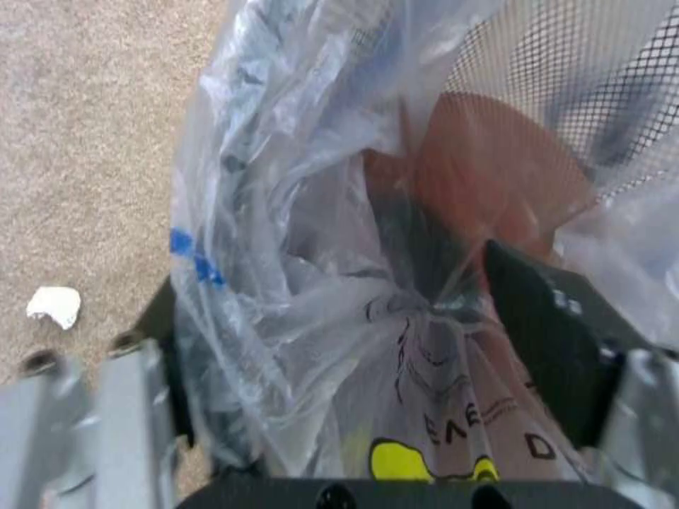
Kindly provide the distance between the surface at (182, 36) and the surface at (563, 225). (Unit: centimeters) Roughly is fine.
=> That's roughly 37cm.
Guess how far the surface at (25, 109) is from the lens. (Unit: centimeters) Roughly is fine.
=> It's 33cm away.
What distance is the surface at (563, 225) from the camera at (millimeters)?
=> It's roughly 205mm from the lens.
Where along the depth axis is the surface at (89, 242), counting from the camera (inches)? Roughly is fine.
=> Depth: 12in.
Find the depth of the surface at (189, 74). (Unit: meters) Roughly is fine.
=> 0.35m from the camera.
